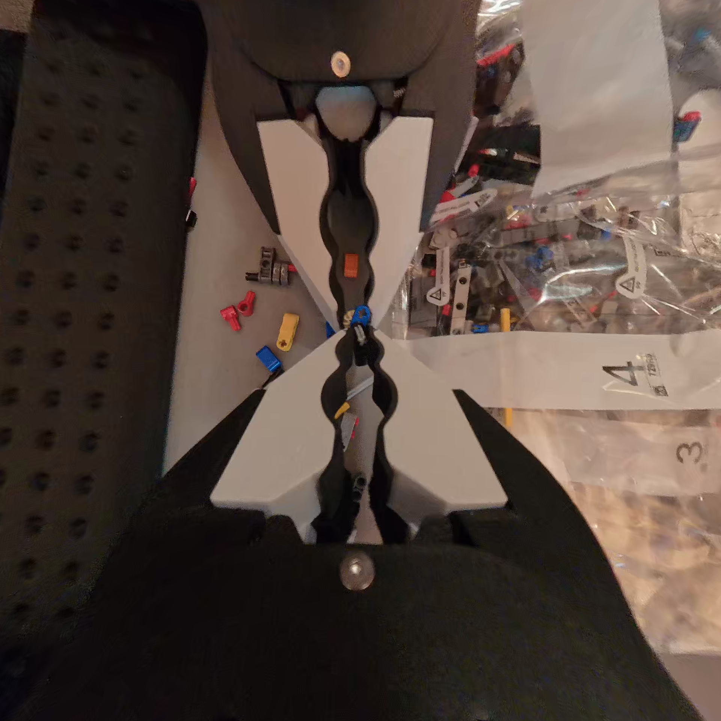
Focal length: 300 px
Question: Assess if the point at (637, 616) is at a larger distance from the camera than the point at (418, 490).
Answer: Yes.

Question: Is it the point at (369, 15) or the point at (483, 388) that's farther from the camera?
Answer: The point at (483, 388).

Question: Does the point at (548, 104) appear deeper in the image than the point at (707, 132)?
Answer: No.

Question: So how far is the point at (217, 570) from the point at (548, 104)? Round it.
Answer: 19 centimetres.

